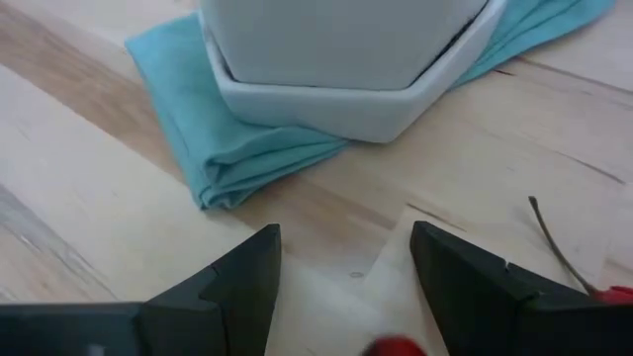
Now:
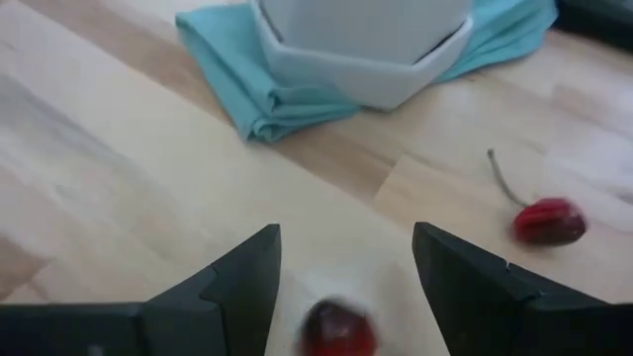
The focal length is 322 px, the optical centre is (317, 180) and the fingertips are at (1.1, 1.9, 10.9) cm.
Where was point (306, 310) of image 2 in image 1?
out of view
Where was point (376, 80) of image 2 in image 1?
[359, 112]
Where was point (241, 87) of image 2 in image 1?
[186, 147]
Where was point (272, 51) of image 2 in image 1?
[224, 92]
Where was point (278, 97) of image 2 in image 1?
[221, 163]
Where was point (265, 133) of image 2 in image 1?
[220, 201]
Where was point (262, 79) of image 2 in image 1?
[202, 140]
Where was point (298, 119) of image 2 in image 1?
[259, 177]
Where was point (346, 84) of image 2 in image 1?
[320, 121]
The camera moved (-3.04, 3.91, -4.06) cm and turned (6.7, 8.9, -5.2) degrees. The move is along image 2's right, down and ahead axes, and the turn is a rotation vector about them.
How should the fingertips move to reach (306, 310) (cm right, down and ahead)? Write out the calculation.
Match in image 1: out of view, so can't triangulate
Depth ≈ 11.4 cm
Right of the camera = (x - centre x) × depth / focal length = (306 - 317) × 11.4 / 322 = -0.4 cm
Down from the camera = (y - centre y) × depth / focal length = (310 - 180) × 11.4 / 322 = 4.6 cm
From the fingertips = (right, down, depth) - fingertips = (-0.4, 4.6, 11.4) - (1.1, 1.9, 10.9) = (-1.5, 2.7, 0.5) cm
Would the fingertips close on that exact spot? no
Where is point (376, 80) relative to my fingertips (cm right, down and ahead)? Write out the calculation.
Match in image 1: (359, 112)
Lens distortion: small
Without the rotation = (359, 112) rotated by (-6.7, -8.9, 5.2) degrees = (313, 153)
Disparity in y = 153 - 80 = 73 px
Pixels from centre = 153 - 180 = -27 px
Depth = (focal length × move down - pixels from centre × move ahead) / disparity = (322 × 3.91 - (-27) × (-4.06)) / 73 = (1259.02 - 109.62) / 73 = 1149.4 / 73 = 15.7 cm
Right of the camera = (x - centre x) × depth / focal length = (376 - 317) × 15.7 / 322 = 2.9 cm
Down from the camera = (y - centre y) × depth / focal length = (80 - 180) × 15.7 / 322 = -4.9 cm
From the fingertips = (right, down, depth) - fingertips = (2.9, -4.9, 15.7) - (1.1, 1.9, 10.9) = (1.8, -6.8, 4.8) cm
Would the fingertips close on that exact spot? no
